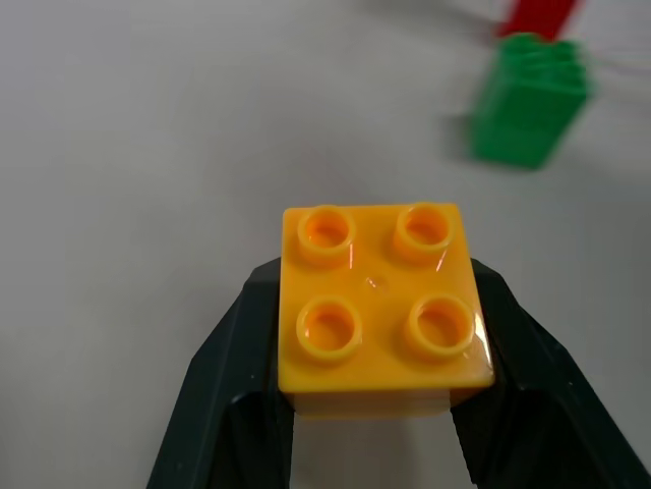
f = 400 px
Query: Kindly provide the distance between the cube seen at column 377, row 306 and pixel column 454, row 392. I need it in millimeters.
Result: 19 millimeters
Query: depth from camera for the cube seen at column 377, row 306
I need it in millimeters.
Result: 69 millimeters
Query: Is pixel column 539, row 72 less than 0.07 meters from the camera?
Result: no
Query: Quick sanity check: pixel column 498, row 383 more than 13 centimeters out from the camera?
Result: no
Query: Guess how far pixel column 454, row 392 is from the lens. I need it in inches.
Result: 2.6 inches
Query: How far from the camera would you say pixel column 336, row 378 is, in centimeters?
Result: 6.3 centimeters
